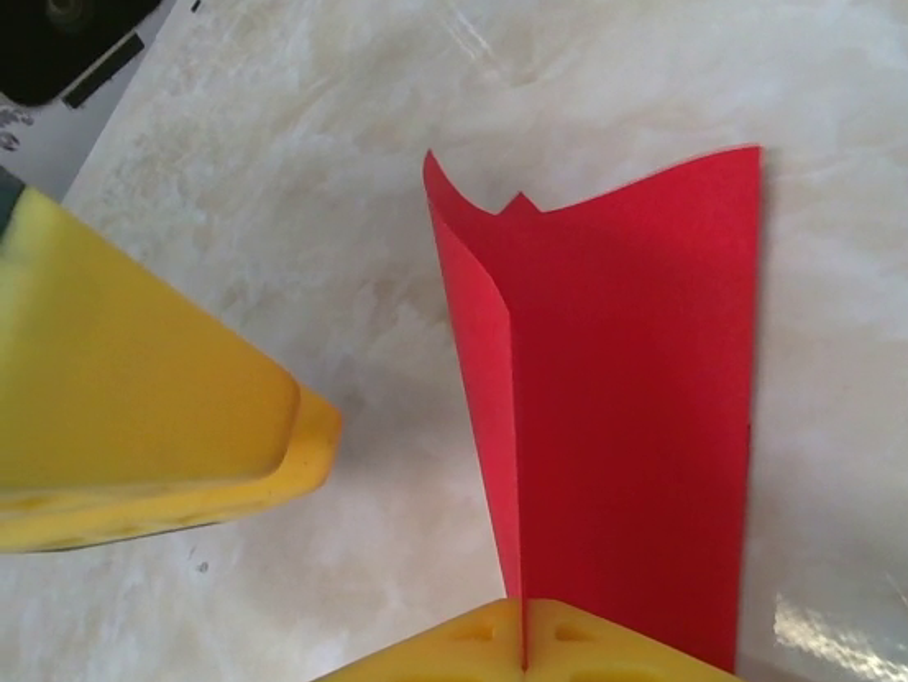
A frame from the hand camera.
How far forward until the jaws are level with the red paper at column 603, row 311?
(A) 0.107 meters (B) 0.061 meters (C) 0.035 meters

B

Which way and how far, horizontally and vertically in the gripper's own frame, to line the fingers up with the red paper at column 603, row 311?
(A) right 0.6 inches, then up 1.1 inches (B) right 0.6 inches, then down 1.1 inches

A

